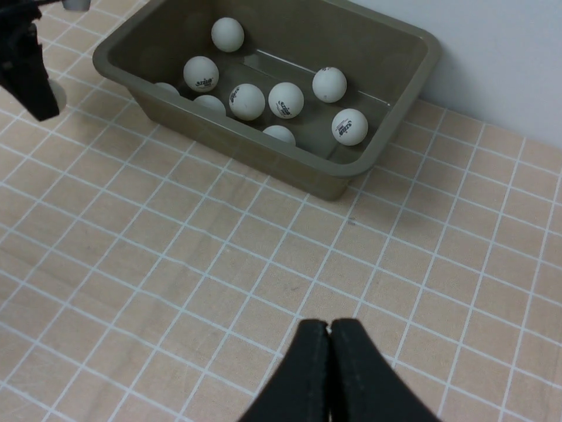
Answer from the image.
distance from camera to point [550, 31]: 51cm
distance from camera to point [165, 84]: 60cm
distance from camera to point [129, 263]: 51cm
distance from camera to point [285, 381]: 9cm
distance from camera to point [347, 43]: 61cm
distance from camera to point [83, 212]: 54cm
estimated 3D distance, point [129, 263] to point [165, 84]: 21cm
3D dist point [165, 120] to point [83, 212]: 13cm
